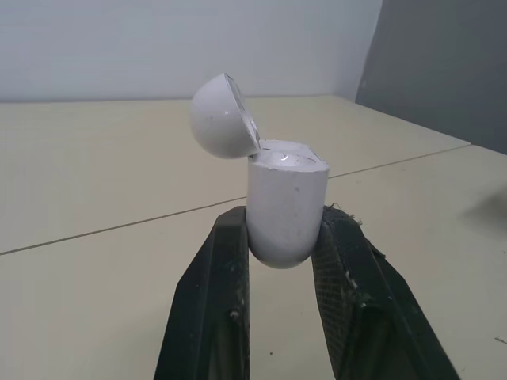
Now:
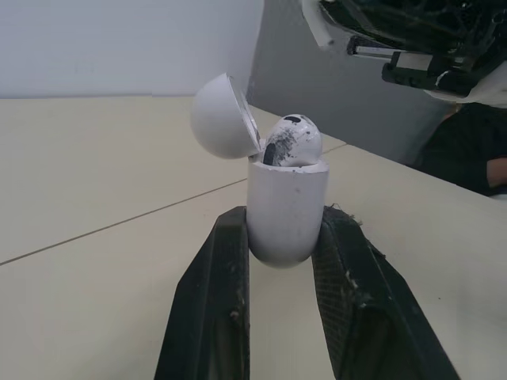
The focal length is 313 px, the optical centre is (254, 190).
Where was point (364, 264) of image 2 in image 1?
on the gripper
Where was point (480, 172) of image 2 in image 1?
out of view
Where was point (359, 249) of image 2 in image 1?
on the gripper
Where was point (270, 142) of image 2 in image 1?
moved
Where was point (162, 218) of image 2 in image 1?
hidden
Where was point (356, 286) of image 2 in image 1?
on the gripper
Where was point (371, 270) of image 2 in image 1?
on the gripper
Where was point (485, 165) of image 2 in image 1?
out of view
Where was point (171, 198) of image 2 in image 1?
hidden
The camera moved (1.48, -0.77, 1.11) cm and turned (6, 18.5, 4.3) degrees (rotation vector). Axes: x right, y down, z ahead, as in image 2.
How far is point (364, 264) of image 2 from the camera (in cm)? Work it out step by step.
Same point in image 1: it moves with the camera, so can't triangulate
Depth: about 6.6 cm
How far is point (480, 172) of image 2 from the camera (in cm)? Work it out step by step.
Same point in image 1: out of view, so can't triangulate
Depth: about 87.9 cm
